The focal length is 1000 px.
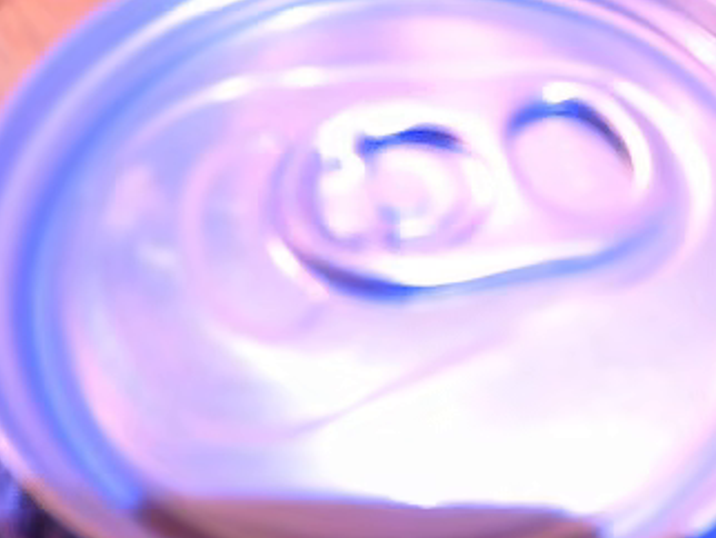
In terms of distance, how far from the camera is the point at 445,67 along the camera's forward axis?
0.295 feet

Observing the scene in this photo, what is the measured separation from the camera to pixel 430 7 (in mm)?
94

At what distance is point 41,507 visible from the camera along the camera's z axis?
7.1cm

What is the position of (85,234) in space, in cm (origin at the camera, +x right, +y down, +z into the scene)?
(-2.2, -0.3, 8.4)

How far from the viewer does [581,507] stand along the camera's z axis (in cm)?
6.8

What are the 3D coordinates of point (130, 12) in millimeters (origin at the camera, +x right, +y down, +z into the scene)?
(-21, -24, 95)

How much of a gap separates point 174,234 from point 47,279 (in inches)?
0.41

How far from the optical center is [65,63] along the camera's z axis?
92 mm

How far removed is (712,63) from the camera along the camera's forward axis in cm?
8.6

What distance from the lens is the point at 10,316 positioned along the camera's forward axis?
0.260 feet

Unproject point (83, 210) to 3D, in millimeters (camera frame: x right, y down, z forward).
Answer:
(-23, -5, 85)

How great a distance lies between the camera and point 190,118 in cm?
8.9

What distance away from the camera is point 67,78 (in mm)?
91

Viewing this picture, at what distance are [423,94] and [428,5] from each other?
0.011 meters
